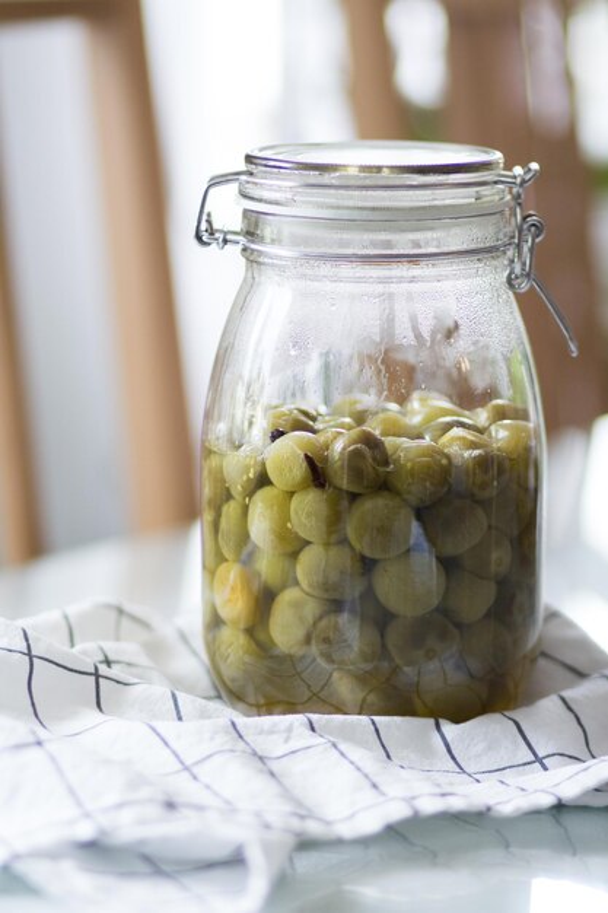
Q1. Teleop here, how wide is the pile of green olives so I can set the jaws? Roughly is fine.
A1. 12 centimeters

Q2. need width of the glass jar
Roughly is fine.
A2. 12 centimeters

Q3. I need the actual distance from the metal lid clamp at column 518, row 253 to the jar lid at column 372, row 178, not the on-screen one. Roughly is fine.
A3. 8 centimeters

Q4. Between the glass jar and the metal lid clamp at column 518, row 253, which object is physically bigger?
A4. the glass jar

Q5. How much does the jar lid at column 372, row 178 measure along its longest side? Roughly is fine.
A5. 9 centimeters

